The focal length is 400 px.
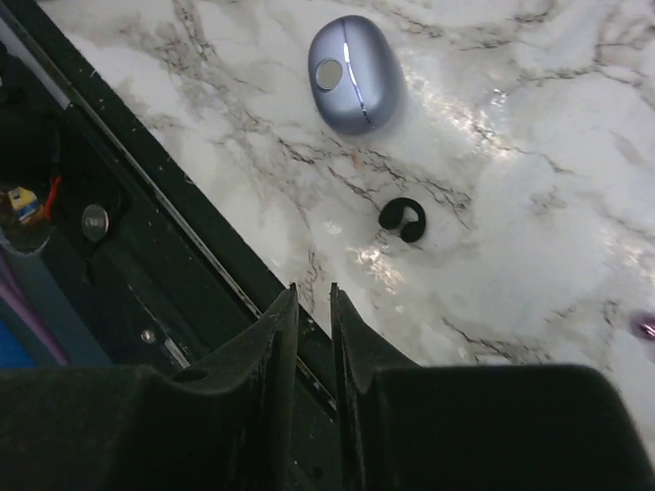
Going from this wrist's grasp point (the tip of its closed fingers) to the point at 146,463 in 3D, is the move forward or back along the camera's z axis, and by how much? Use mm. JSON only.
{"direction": "back", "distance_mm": 110}

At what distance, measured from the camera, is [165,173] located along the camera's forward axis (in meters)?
0.299

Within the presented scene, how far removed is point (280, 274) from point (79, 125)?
0.731 ft

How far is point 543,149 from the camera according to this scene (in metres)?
0.201

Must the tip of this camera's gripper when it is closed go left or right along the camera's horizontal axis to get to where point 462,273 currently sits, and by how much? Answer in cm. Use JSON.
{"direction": "right", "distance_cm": 7.8}

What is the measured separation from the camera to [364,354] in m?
0.087

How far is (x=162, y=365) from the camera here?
30.1cm

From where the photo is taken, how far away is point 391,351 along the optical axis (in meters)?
0.091

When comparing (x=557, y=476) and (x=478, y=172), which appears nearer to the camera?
(x=557, y=476)

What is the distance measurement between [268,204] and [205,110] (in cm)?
8.4

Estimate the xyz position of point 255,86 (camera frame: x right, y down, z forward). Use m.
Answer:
(-0.050, -0.107, 0.265)

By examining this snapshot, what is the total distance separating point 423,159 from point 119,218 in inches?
9.34

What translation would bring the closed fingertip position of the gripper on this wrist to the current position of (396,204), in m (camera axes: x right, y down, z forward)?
(0.043, -0.044, 0.076)

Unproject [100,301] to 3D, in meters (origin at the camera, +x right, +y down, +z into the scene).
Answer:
(-0.187, 0.044, 0.324)

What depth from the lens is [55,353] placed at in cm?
34.4

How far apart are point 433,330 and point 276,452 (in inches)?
5.80

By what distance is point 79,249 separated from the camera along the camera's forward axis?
0.330 meters

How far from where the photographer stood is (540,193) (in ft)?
0.665

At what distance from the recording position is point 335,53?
213 millimetres

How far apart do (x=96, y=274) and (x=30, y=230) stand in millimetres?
94

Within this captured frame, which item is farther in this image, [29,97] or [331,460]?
[29,97]

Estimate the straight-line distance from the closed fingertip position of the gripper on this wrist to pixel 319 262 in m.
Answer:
0.103

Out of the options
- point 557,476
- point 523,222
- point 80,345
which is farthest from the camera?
point 80,345

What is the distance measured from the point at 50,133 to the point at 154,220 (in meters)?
0.117

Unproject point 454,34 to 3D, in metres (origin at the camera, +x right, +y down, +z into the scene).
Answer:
(0.067, -0.116, 0.216)

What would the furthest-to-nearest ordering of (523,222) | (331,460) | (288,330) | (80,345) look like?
(80,345) → (331,460) → (523,222) → (288,330)

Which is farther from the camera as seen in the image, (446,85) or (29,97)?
(29,97)
